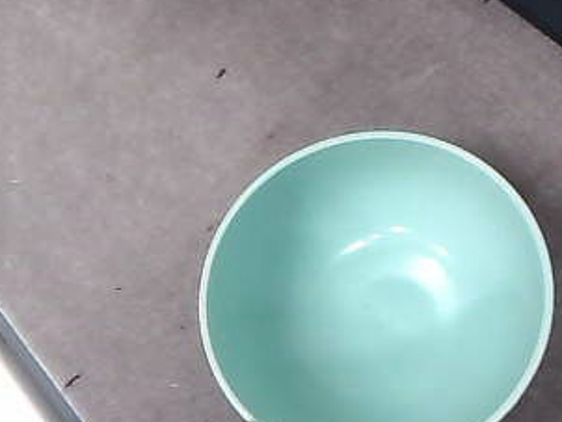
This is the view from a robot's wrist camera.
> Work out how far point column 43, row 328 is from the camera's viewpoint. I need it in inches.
Approximately 14.7 in.
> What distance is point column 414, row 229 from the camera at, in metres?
Approximately 0.328 m.
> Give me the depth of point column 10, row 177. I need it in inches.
I'd estimate 16.0 in.
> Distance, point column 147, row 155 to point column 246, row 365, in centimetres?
Close to 13.6 cm.
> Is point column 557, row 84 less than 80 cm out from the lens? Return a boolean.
true
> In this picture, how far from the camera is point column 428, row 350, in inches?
The depth is 12.5 in.
